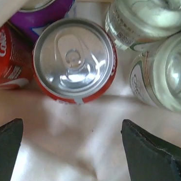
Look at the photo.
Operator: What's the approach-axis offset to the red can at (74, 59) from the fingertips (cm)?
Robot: 2.3
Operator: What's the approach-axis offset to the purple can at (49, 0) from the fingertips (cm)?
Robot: 5.5
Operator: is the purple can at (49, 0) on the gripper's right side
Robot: no
